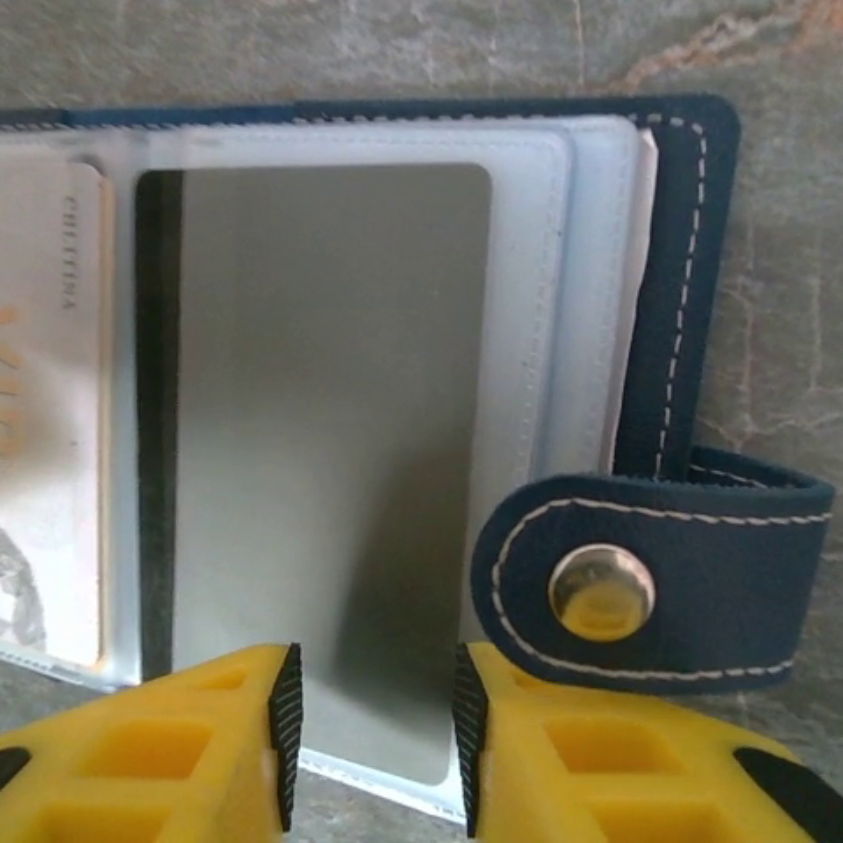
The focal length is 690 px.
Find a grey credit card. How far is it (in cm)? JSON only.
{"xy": [336, 280], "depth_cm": 9.3}
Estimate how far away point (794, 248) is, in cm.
8.1
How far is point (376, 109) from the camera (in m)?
0.10
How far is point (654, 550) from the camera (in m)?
0.06
